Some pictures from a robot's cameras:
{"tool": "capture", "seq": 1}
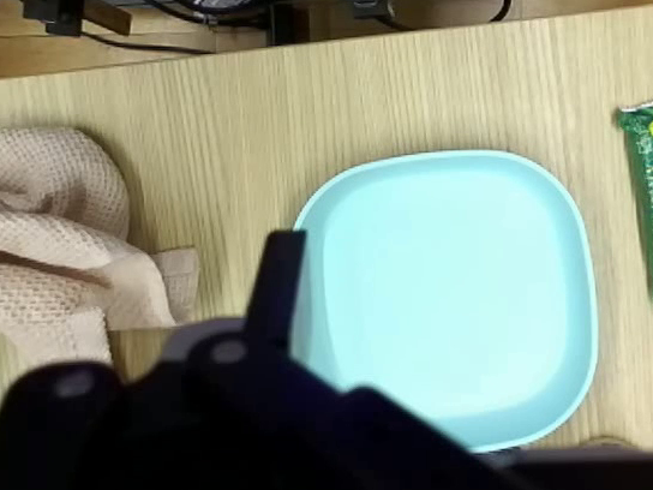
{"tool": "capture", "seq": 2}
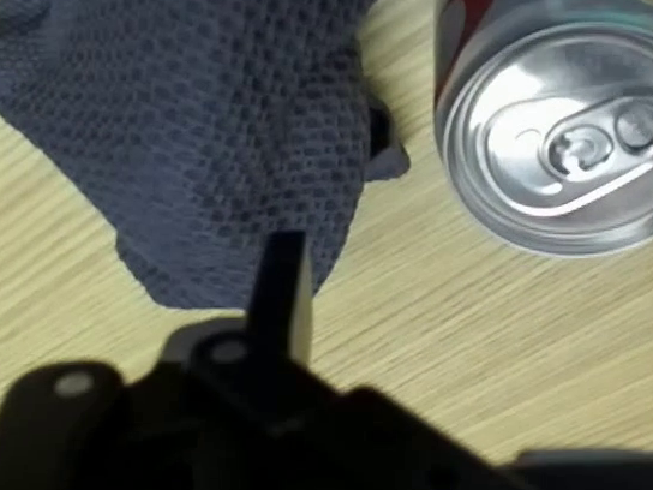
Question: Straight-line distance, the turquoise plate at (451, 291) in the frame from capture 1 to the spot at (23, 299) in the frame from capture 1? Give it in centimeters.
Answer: 25.5 cm

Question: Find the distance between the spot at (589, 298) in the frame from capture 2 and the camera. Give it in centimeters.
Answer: 32.7 cm

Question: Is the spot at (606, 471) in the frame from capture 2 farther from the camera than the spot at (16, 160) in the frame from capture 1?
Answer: no

